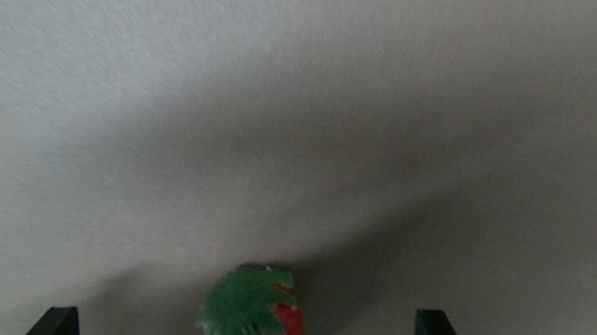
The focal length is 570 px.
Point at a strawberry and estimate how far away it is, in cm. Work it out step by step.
Pixel: (252, 319)
Opposite edges: (196, 324), (302, 324)
Apparent span = 302 - 196 = 106 px
Real span ≈ 3.2 cm
Distance = focal length · real span / apparent span = 570 · 3.2 / 106 = 17.2 cm
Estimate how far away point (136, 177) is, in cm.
17.8
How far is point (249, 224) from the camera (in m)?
0.181
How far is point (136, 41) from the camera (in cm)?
17.6
